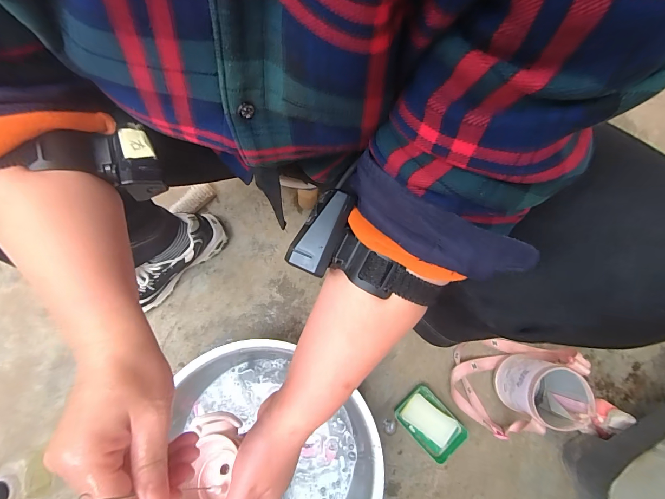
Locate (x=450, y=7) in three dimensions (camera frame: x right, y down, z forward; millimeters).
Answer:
(46, -94, 130)

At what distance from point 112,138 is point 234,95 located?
132 millimetres

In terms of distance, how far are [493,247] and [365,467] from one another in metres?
0.46

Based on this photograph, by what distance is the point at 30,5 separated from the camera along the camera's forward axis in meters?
0.17

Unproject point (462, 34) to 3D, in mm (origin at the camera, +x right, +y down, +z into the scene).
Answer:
(55, -91, 142)

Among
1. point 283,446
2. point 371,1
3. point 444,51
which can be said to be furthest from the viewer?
point 283,446

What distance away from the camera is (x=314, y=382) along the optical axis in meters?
0.26

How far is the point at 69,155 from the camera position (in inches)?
9.36

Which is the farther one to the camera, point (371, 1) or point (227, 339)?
point (227, 339)

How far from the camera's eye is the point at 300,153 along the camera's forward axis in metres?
0.25

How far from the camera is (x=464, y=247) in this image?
0.678ft

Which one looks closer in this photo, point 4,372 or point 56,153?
point 56,153

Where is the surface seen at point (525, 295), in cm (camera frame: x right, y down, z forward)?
(14.6, 3.5, 25.1)

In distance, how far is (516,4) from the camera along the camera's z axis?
4.84 inches

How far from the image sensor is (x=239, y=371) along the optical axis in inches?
23.48

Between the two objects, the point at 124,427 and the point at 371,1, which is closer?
the point at 371,1

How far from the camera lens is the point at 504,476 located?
0.58 m

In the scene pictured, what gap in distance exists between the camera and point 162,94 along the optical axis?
0.20 meters

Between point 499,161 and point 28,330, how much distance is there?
0.86 metres

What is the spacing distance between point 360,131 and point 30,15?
0.613 ft

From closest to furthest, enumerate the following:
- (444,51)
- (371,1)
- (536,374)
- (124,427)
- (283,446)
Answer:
(371,1), (444,51), (124,427), (283,446), (536,374)

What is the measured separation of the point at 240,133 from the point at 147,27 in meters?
0.07
